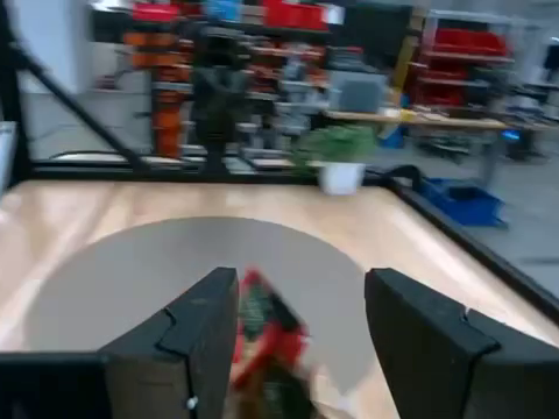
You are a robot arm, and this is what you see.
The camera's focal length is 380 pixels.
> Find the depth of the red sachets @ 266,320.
9.7 in
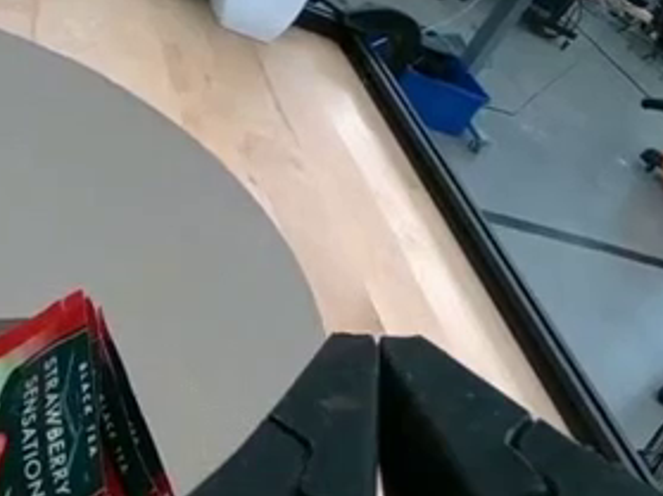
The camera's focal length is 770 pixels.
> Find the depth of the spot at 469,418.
3.0 in
